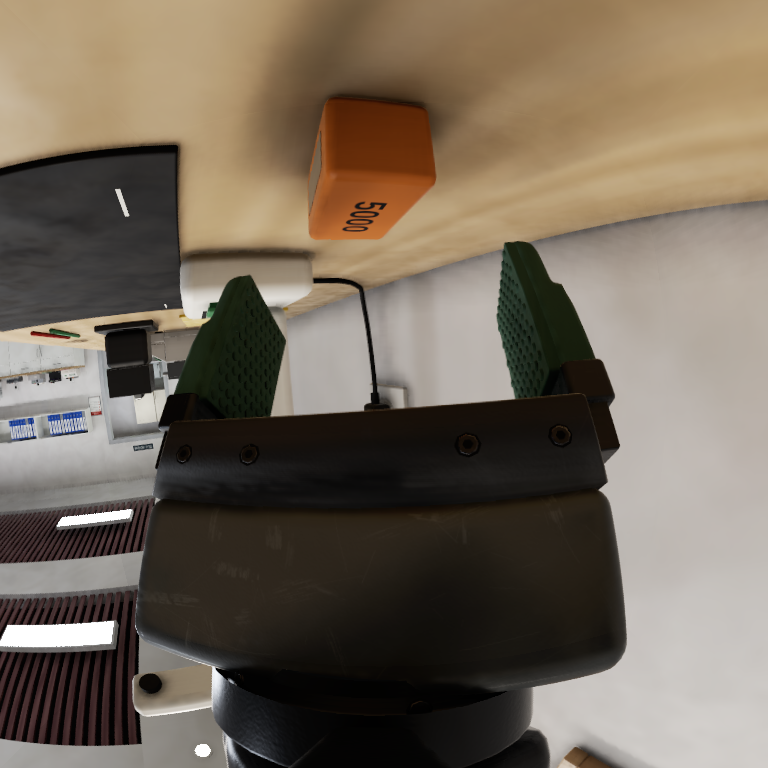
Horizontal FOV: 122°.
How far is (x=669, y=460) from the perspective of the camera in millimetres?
175

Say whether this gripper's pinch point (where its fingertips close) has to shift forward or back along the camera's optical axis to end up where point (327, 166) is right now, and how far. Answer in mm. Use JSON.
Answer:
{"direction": "back", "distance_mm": 45}

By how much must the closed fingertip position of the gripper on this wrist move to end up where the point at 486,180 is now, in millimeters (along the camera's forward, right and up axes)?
(16, 49, 62)

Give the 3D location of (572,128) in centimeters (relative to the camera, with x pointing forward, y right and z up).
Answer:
(9.1, 6.6, 8.9)

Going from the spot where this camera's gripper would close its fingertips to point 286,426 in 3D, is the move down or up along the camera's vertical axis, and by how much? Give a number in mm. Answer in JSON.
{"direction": "down", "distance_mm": 41}

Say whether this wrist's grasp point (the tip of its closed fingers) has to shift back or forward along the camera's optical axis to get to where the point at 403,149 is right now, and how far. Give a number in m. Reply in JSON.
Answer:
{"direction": "back", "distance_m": 0.042}

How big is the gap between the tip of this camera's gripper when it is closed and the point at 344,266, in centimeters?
21.1

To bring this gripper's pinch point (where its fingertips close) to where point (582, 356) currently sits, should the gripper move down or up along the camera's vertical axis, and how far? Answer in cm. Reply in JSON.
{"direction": "down", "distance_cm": 2.6}

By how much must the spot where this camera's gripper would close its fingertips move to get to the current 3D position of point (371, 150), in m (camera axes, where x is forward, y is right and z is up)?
(-0.044, -0.002, 0.031)

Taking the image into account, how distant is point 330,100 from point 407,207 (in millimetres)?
43

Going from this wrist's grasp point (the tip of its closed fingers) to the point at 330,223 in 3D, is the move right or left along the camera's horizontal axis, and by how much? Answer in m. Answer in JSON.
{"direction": "left", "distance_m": 0.018}

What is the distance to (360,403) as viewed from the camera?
547mm

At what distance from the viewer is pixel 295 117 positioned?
0.089 metres

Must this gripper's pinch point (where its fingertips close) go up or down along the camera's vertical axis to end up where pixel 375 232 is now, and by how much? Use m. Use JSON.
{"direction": "up", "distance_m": 0.027}

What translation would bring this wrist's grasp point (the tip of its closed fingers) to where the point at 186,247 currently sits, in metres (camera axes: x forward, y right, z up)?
(0.072, -0.128, 0.057)

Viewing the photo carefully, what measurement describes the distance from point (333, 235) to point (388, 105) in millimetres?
59

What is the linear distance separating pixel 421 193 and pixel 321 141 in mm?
34

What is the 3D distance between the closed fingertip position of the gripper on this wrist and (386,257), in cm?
18.6

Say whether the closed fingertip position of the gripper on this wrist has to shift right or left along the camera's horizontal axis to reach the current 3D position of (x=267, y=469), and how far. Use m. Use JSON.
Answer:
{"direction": "left", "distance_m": 0.021}

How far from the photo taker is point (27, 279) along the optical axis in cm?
15.4
